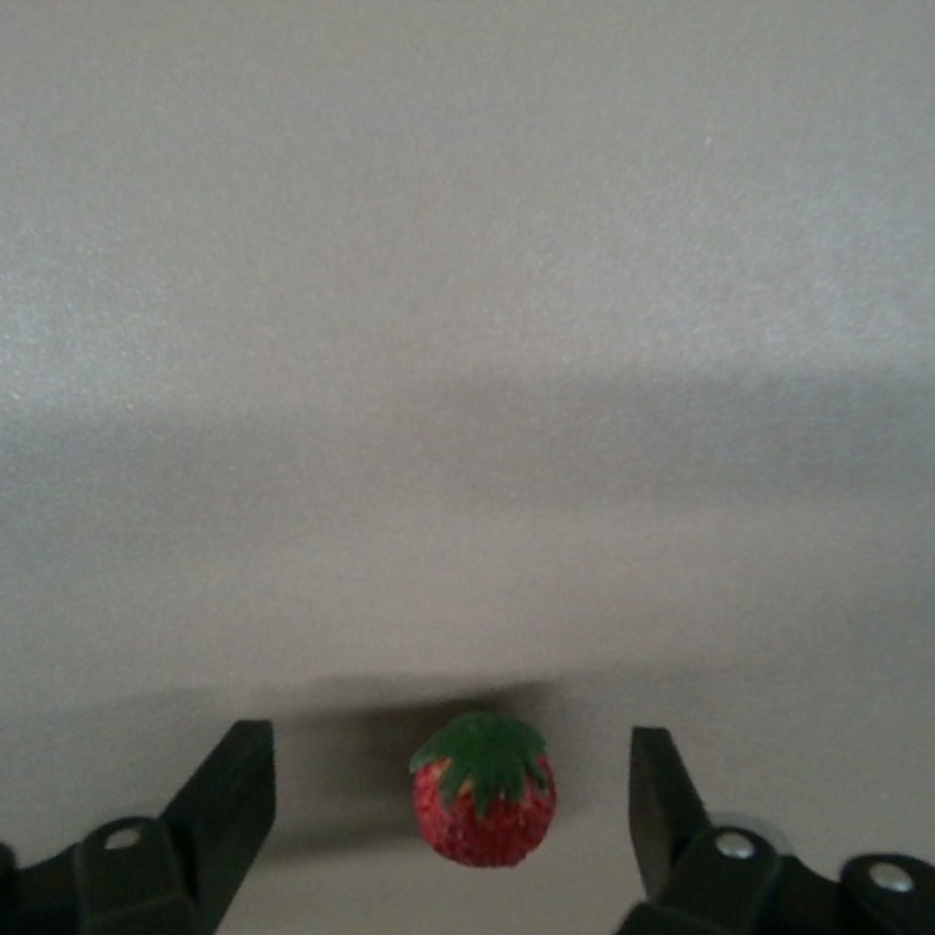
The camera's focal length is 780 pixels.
the strawberry at (482, 773) - width (mm) = 30
distance from camera to the strawberry at (482, 773) (mm) = 159
